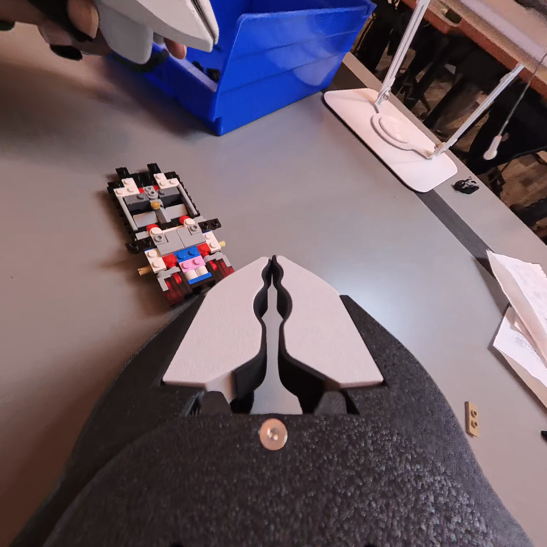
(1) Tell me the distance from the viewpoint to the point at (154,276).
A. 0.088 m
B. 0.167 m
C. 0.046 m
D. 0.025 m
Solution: B
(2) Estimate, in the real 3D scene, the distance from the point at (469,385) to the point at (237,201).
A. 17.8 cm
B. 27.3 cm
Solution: B
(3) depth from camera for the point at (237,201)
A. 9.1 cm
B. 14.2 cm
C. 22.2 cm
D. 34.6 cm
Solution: C
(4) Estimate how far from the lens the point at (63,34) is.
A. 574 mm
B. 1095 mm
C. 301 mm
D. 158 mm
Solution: D
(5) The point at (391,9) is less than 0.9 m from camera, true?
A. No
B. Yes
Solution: A
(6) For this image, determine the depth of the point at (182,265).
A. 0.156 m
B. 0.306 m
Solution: A
